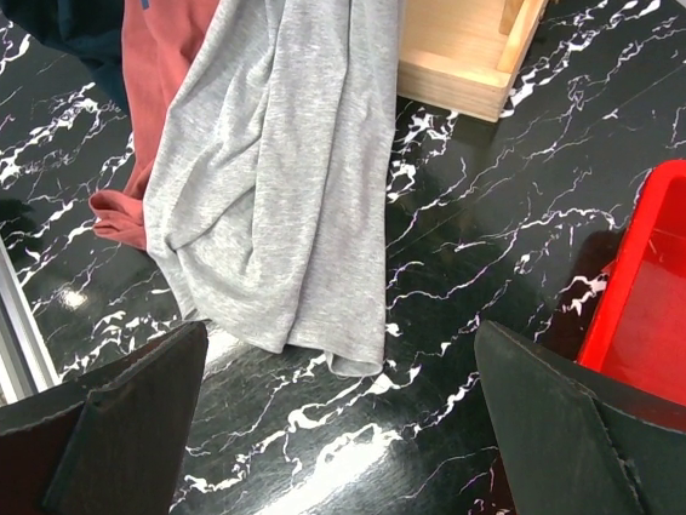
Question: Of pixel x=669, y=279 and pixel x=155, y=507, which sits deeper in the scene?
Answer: Pixel x=669, y=279.

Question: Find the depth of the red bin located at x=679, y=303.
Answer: 37.8 cm.

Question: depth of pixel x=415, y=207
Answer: 44.3 cm.

